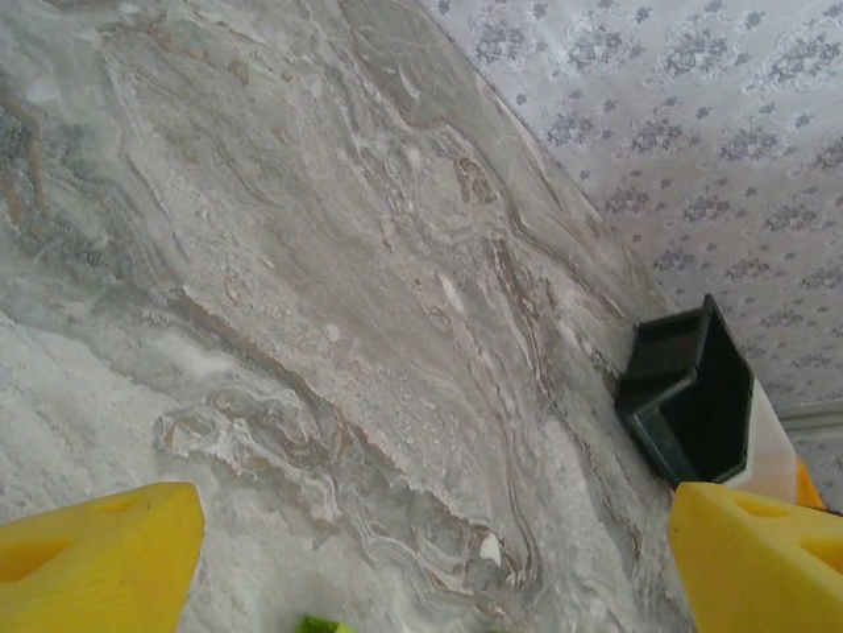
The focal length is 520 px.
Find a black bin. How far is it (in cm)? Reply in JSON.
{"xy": [663, 379], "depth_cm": 49.2}
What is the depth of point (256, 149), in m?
0.303
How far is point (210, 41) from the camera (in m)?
0.301
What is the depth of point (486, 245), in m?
0.437
